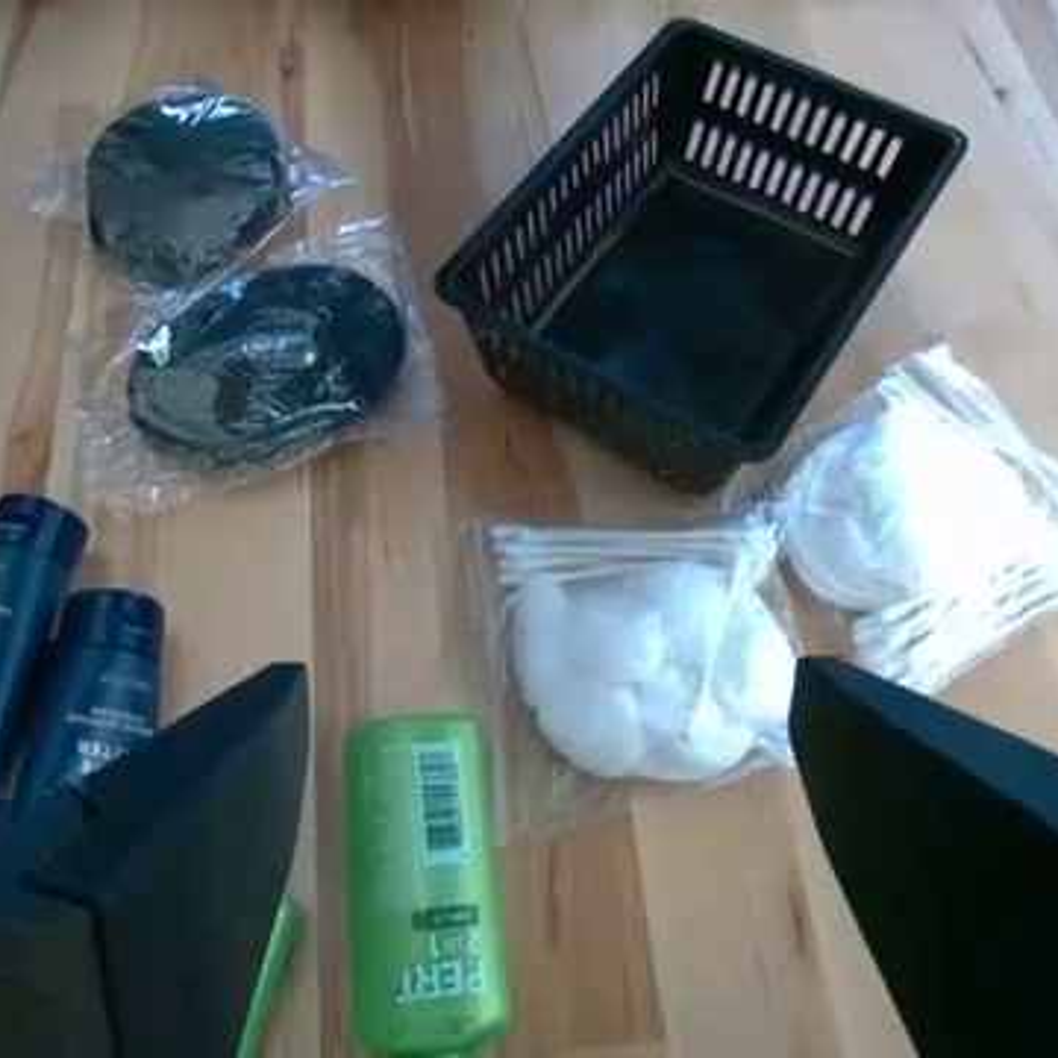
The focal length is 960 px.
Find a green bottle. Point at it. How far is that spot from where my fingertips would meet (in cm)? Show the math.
Where the fingertips would meet: at (570, 691), depth ≈ 10.9 cm
Green bottle: at (421, 850), depth ≈ 23.6 cm
Ahead = object depth − fingertip depth = 23.6 − 10.9 = 12.7 cm
Right of the fingertips ≈ -2.4 cm
Down from the fingertips ≈ 6.1 cm
Distance = √(ahead² + right² + down²) = √(12.7² + (-2.4)² + 6.1²) = 14.3 cm
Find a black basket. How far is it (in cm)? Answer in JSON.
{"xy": [665, 280], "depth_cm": 35.1}
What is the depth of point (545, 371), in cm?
29.2
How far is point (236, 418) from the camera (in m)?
0.314
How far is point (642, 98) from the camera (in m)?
0.337
